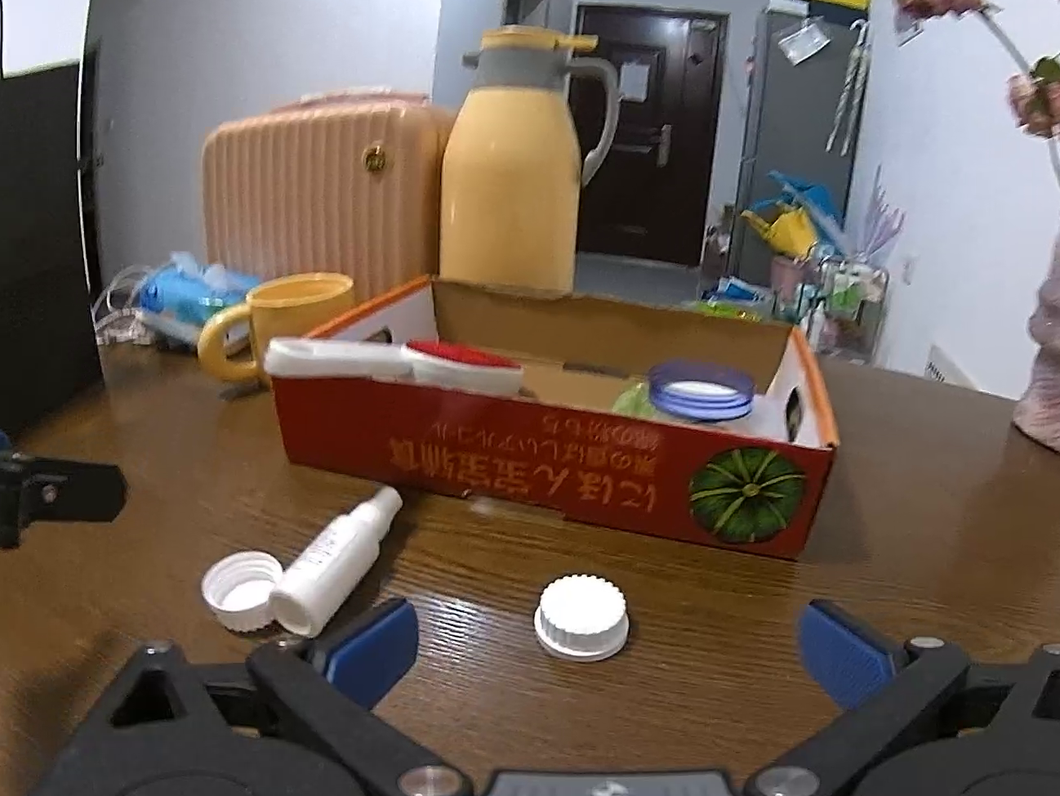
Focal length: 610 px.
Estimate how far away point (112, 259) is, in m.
3.06
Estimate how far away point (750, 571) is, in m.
0.31
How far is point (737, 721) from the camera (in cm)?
22.6
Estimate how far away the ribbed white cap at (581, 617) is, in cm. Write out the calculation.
True span ≈ 4.0 cm
Endpoints: (535, 617), (627, 617)
Apparent span = 627 - 535 = 92 px
Depth = focal length · true span / apparent span = 610 · 4.0 / 92 = 26.5 cm
